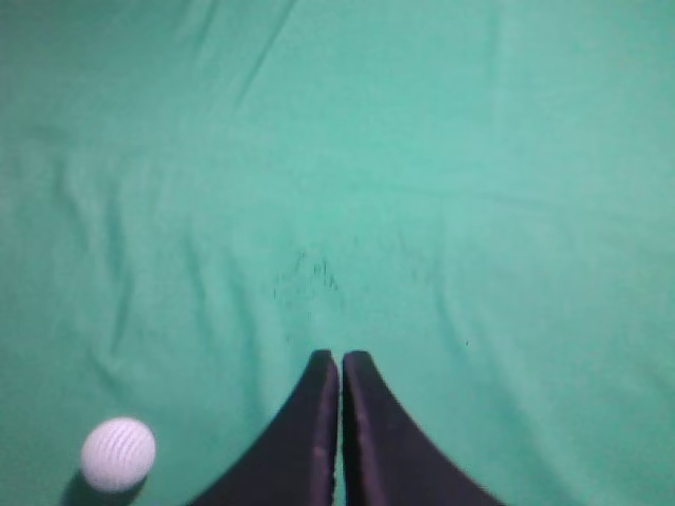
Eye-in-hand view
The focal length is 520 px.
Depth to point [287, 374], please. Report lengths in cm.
Roughly 33.7 cm.
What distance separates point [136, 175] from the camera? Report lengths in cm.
Its depth is about 45.6 cm.
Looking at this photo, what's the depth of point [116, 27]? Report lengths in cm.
Approximately 59.9 cm.
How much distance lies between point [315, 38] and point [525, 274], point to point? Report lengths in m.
~0.330 m
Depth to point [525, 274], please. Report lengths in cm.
35.3 cm.
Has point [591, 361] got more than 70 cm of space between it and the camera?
no
